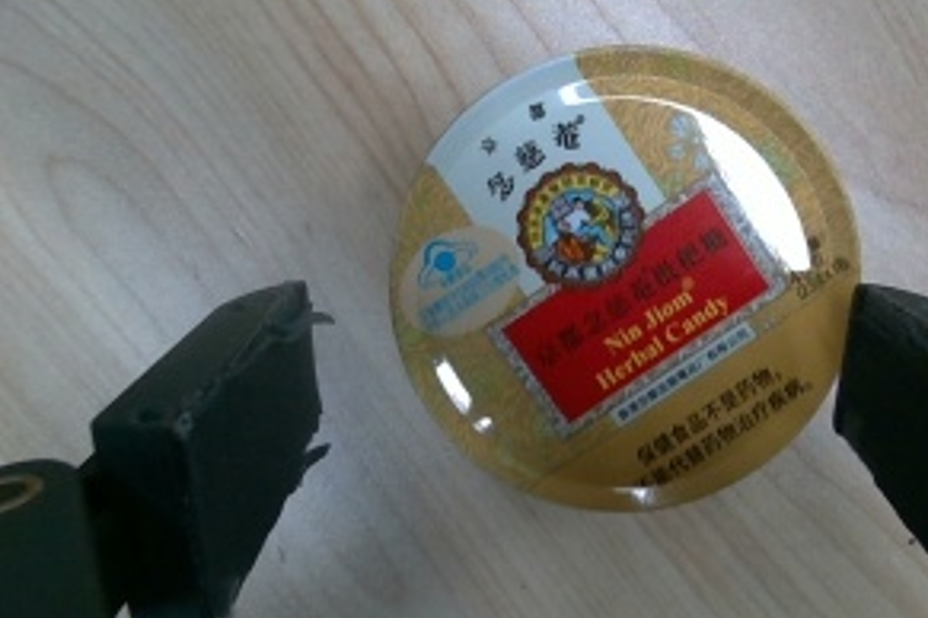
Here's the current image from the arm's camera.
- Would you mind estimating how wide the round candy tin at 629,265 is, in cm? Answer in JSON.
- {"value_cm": 7}
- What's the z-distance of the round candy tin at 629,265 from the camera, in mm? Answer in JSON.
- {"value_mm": 101}
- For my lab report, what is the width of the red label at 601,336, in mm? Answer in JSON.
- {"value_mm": 14}
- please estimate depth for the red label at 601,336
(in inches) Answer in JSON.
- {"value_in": 4}
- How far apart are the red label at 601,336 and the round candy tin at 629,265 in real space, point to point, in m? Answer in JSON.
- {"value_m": 0.01}
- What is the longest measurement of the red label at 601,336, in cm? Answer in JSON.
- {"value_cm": 4}
